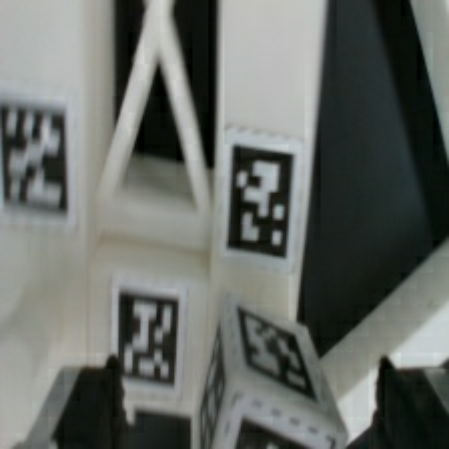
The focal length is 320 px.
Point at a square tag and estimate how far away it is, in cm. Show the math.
Pixel: (263, 179)
Opposite edges: (225, 197), (299, 201)
Span in pixels = √((299 − 225)² + (201 − 197)²) = 74 px
Actual span ≈ 2.4 cm
Distance = focal length × actual span / span in pixels = 320 × 2.4 / 74 = 10.4 cm
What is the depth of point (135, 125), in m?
0.108
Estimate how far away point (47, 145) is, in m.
0.097
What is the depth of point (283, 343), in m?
0.093
